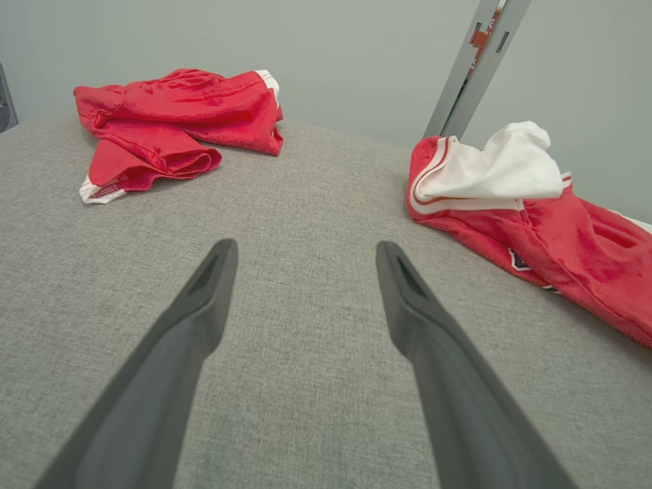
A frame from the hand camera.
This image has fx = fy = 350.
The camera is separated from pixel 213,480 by 139 millimeters.
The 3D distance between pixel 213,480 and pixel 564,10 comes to 798 millimeters.
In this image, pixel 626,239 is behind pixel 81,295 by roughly 134 millimeters.
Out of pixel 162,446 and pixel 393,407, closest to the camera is pixel 162,446.
